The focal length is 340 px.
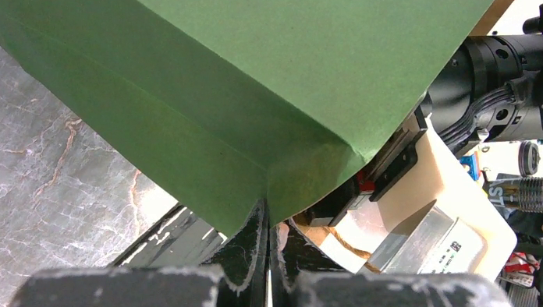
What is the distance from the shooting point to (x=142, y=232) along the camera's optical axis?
30.4 centimetres

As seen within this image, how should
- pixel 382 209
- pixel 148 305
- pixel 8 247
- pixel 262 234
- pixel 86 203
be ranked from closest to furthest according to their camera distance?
pixel 148 305, pixel 262 234, pixel 382 209, pixel 8 247, pixel 86 203

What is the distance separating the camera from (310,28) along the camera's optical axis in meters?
0.113

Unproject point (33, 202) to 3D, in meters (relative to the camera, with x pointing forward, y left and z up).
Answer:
(0.252, 0.179, -0.037)

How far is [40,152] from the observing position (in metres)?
0.256

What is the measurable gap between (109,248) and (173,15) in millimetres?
239

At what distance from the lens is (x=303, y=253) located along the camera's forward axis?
0.085 metres

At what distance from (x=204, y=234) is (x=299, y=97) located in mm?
272

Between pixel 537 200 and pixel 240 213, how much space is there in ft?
2.980

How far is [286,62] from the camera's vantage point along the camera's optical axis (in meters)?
0.109

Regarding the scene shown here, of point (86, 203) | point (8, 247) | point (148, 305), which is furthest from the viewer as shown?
point (86, 203)

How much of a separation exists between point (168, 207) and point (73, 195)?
8.3cm

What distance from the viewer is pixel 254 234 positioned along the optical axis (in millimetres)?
100

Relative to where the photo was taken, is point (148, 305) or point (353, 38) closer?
point (148, 305)

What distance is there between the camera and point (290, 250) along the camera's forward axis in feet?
0.286

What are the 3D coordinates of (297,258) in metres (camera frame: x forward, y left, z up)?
(0.081, -0.006, -0.026)

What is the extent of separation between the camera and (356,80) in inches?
4.19

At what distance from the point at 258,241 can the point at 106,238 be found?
239mm

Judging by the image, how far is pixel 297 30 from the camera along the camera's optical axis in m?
0.113

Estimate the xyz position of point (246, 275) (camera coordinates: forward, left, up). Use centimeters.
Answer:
(7.0, 0.5, -2.6)

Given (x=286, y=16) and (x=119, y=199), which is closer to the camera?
(x=286, y=16)

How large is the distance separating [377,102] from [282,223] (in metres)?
0.049

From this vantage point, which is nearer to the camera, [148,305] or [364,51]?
[148,305]
